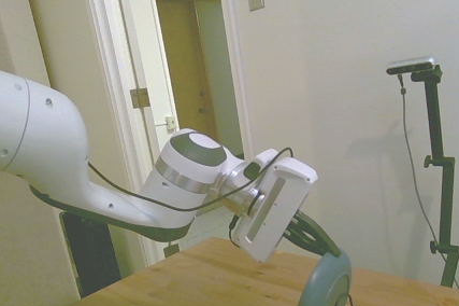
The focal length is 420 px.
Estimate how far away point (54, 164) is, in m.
0.488
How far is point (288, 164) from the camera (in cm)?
68.1
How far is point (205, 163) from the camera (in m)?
0.638
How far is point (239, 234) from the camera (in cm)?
76.2
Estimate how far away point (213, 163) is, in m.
0.649
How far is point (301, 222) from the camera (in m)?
0.710
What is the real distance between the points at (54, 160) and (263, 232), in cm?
36.2
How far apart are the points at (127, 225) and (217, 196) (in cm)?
16.4
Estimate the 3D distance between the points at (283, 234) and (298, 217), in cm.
4.6
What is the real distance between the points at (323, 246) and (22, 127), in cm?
46.3
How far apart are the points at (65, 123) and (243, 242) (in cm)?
37.8
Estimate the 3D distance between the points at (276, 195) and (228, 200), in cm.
8.4
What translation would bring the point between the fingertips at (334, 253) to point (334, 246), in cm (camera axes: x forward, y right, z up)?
-0.1, 0.0, 1.3
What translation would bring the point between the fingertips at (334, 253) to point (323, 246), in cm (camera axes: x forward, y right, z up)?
-0.8, -2.1, 1.4
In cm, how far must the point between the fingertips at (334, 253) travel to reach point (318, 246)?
3.0
